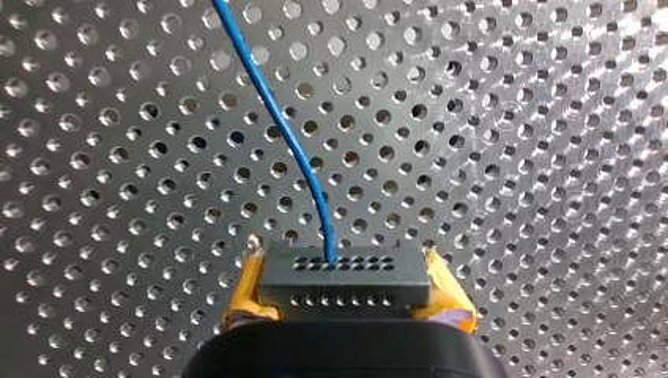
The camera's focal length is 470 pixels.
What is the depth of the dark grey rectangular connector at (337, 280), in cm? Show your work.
Real size ≈ 4.4 cm
Edge pixels: (260, 280), (429, 282)
Apparent size = √((429 − 260)² + (282 − 280)²) = 169 px
Distance from the camera = focal length × real size / apparent size = 470 × 4.4 / 169 = 12.2 cm
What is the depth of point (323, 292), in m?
0.12
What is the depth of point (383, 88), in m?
0.26
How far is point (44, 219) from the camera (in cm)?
25.4
